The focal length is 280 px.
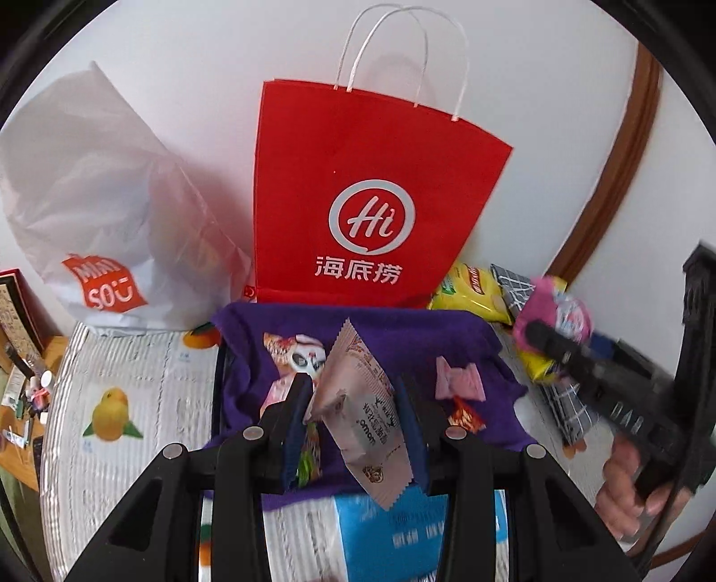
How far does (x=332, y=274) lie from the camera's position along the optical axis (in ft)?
0.982

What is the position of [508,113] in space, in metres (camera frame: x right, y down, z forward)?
(0.226, -0.289, 0.276)

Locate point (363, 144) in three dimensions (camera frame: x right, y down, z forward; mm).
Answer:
(8, -135, 194)

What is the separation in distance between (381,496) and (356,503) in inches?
3.18

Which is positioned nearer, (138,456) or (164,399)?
(138,456)

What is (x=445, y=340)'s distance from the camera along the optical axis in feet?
1.198

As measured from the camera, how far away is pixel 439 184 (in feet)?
0.746

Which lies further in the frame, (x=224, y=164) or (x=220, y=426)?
(x=224, y=164)

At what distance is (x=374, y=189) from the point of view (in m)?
0.228

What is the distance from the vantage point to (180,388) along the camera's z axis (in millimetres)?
245

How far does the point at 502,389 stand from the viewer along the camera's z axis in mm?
296

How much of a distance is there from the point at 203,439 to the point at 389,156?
31.0 centimetres

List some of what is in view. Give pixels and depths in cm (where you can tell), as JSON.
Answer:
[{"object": "green packet", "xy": [309, 461], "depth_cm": 18.6}, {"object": "red candy", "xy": [466, 414], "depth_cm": 28.7}, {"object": "wooden shelf", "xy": [55, 353]}, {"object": "white Miniso plastic bag", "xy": [99, 224]}, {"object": "red paper bag", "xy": [358, 206], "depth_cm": 24.0}, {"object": "pink candy", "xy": [461, 381], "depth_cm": 30.9}]

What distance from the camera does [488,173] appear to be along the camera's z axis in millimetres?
216

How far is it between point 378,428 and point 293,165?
201 mm

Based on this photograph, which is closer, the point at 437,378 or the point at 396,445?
the point at 396,445

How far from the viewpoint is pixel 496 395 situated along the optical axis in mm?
297

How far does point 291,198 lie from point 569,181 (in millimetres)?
537
